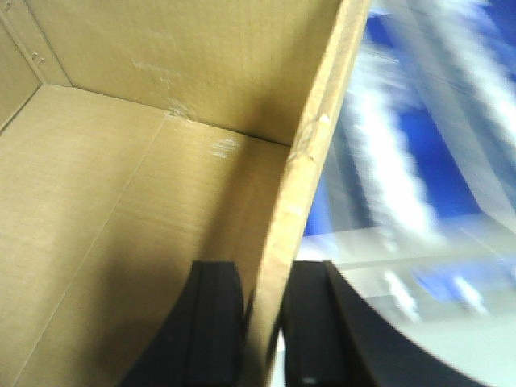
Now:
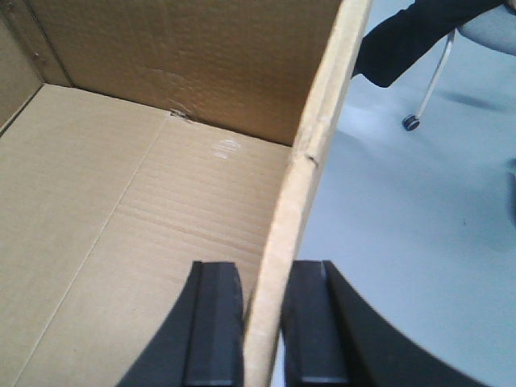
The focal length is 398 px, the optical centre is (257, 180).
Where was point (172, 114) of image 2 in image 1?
[171, 113]
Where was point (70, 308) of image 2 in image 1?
[67, 310]
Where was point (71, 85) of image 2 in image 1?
[70, 84]
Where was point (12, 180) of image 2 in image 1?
[9, 180]
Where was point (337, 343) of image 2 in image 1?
on the gripper
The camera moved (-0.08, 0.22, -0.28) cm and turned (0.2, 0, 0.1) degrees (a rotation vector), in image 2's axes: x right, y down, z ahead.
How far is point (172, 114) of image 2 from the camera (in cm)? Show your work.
In image 1: (171, 113)
Lens distortion: small
With the camera's turn undone = (171, 113) rotated by (-0.2, 0, -0.1) degrees = (171, 115)
Disparity in x = 171 - 172 = -1 px, too small to triangulate
Estimated depth ≈ 37.5 cm
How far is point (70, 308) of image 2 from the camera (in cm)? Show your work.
In image 1: (67, 310)
Lens distortion: small
With the camera's turn undone = (67, 310) rotated by (-0.2, 0, -0.1) degrees = (67, 312)
Disparity in y = 312 - 308 = 4 px, too small to triangulate
Estimated depth ≈ 28.8 cm
